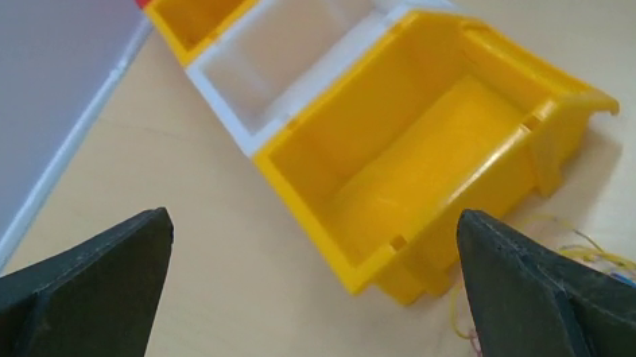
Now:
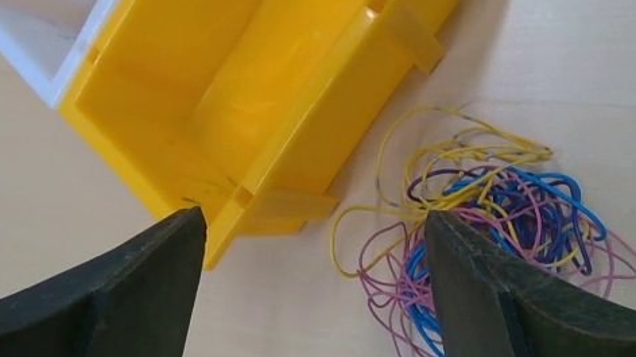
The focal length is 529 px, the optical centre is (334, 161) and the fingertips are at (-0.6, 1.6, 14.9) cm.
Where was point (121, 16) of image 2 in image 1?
[322, 102]
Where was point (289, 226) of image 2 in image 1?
[408, 293]
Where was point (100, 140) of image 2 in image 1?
[282, 185]
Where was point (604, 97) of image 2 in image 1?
out of view
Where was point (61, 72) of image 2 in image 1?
[263, 131]
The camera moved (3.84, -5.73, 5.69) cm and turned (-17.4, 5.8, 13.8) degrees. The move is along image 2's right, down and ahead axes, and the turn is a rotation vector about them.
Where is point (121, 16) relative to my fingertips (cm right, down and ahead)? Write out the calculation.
Match in image 1: (322, 102)
Lens distortion: small
Without the rotation = (322, 102) rotated by (17.4, -5.8, -13.8) degrees = (229, -60)
Parallax in x = 229 - 121 = 108 px
Pixels from centre = 229 - 334 = -105 px
Depth = (focal length * move right - pixels from centre * move ahead) / parallax = (529 * 3.84 - (-105) * 5.69) / 108 = (2031.36 - (-597.45)) / 108 = 2628.81 / 108 = 24.3 cm
Right of the camera = (x - centre x) * depth / focal length = (121 - 334) * 24.3 / 529 = -9.8 cm
Down from the camera = (y - centre y) * depth / focal length = (16 - 161) * 24.3 / 529 = -6.7 cm
Offset = (right, down, depth) - fingertips = (-9.8, -6.7, 24.3) - (-0.6, 1.6, 14.9) = (-9.2, -8.3, 9.4) cm
Between the fingers? no
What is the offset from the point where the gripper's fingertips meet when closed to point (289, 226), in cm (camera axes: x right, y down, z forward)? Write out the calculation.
Match in image 1: (408, 293)
Lens distortion: small
Without the rotation = (408, 293) rotated by (17.4, -5.8, -13.8) degrees = (362, 116)
Parallax in y = 116 - 226 = -110 px
Pixels from centre = 116 - 161 = -45 px
Depth = (focal length * move down - pixels from centre * move ahead) / parallax = (529 * (-5.73) - (-45) * 5.69) / (-110) = (-3031.17 - (-256.05)) / (-110) = -2775.12 / (-110) = 25.2 cm
Right of the camera = (x - centre x) * depth / focal length = (289 - 334) * 25.2 / 529 = -2.1 cm
Down from the camera = (y - centre y) * depth / focal length = (226 - 161) * 25.2 / 529 = 3.1 cm
Offset = (right, down, depth) - fingertips = (-2.1, 3.1, 25.2) - (-0.6, 1.6, 14.9) = (-1.5, 1.5, 10.3) cm
Between the fingers? no
